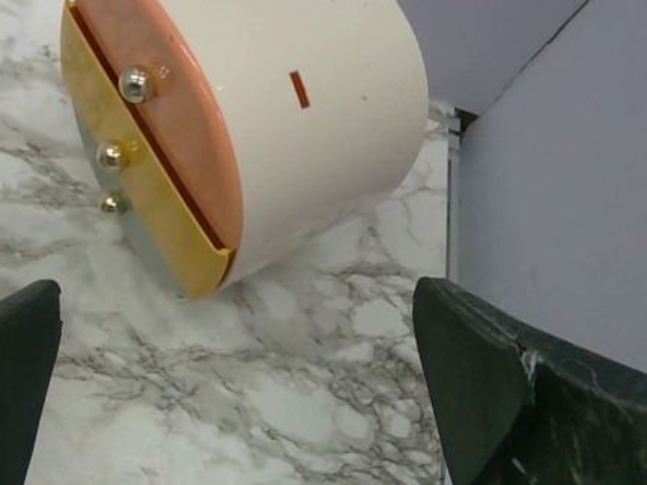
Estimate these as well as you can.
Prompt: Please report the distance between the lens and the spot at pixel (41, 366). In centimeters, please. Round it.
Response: 13

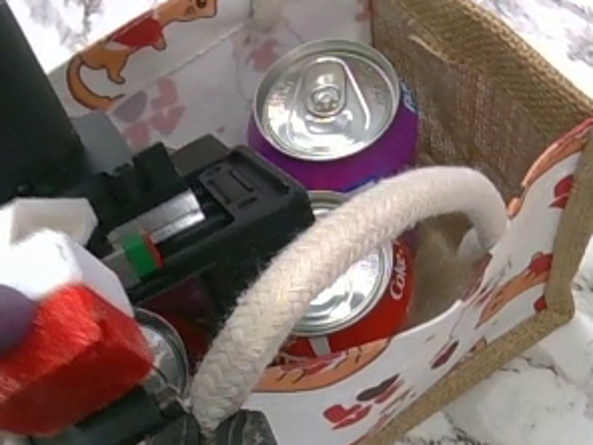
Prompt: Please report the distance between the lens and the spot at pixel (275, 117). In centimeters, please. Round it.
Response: 30

